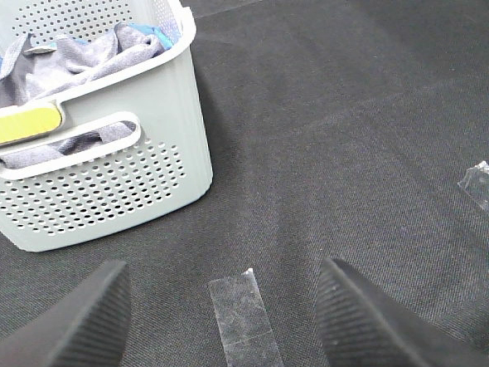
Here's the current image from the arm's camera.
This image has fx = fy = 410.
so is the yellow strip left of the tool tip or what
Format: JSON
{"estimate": true}
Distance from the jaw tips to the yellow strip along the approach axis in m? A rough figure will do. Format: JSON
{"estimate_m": 0.19}
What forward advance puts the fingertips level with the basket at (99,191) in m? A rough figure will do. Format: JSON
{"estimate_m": 0.26}
